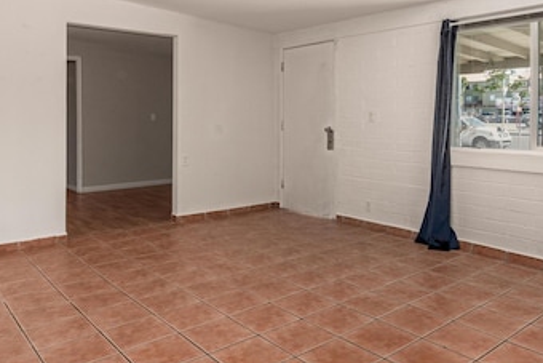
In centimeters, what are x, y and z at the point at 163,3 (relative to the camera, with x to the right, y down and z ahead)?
(-116, -193, 509)

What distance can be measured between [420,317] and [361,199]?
8.47 feet

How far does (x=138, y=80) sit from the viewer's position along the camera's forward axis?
28.4ft

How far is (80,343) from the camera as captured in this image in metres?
2.90

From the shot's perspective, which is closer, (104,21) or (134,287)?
(134,287)

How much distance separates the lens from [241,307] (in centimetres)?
334

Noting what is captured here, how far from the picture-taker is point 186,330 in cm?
302

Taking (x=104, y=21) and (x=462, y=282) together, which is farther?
(x=104, y=21)

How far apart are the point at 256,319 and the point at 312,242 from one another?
1914 millimetres

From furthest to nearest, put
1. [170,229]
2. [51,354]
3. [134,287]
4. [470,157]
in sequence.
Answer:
[170,229] → [470,157] → [134,287] → [51,354]

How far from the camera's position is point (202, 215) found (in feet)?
19.9

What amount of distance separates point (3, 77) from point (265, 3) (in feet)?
8.45

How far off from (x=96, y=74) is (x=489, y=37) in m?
6.33

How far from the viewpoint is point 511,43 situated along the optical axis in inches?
164

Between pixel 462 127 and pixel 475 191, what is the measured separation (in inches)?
25.9

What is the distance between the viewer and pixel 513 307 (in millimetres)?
3267

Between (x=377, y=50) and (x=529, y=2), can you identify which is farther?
(x=377, y=50)

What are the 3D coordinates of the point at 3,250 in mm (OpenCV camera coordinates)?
(-2401, 590, 4657)

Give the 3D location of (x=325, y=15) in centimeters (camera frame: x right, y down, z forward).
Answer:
(62, -191, 527)

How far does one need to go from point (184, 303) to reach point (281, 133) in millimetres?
3592

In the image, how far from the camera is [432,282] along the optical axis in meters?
3.78

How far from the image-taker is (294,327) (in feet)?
9.95

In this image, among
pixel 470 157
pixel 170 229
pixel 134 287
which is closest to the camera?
pixel 134 287
